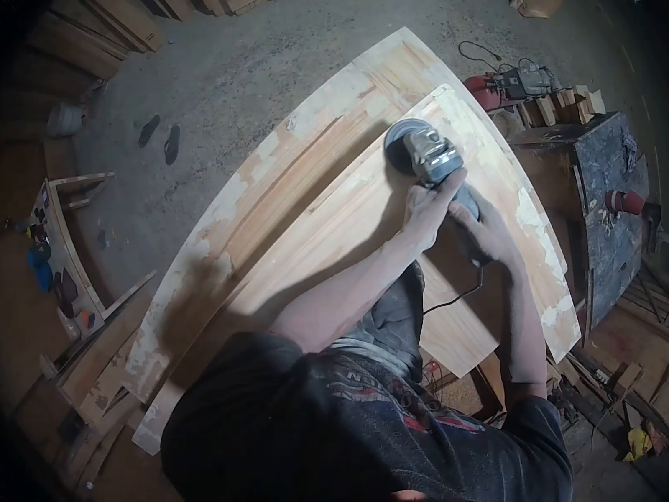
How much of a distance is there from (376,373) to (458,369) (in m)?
0.859

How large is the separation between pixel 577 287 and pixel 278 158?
207.1cm

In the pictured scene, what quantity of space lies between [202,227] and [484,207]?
0.781m

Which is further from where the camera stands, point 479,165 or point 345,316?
point 479,165

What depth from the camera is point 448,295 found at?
2.841 ft

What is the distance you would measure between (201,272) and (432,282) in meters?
0.804

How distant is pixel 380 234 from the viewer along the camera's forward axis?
0.480 meters

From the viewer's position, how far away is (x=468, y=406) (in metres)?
1.546

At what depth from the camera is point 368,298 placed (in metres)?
0.369

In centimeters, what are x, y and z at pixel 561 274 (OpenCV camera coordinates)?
(63.4, 7.1, 51.0)

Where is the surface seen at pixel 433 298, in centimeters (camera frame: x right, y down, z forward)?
(35.3, 17.4, 86.0)

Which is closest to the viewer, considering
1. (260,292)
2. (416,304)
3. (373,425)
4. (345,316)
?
(373,425)

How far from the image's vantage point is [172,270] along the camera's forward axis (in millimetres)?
805

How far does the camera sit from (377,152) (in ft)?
1.430

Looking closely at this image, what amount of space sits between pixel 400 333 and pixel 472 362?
610mm

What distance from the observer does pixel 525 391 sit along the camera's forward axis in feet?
0.892

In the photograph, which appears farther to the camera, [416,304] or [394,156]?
[416,304]

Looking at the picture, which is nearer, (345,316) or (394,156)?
(345,316)

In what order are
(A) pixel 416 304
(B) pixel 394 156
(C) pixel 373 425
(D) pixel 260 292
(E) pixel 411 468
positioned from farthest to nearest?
(A) pixel 416 304, (D) pixel 260 292, (B) pixel 394 156, (C) pixel 373 425, (E) pixel 411 468

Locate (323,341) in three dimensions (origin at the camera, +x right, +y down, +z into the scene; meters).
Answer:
(-0.018, 0.131, 0.358)

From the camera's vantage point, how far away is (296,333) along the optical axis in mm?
348

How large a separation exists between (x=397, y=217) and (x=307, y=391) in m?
0.353

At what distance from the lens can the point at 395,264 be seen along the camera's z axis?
37.6 centimetres
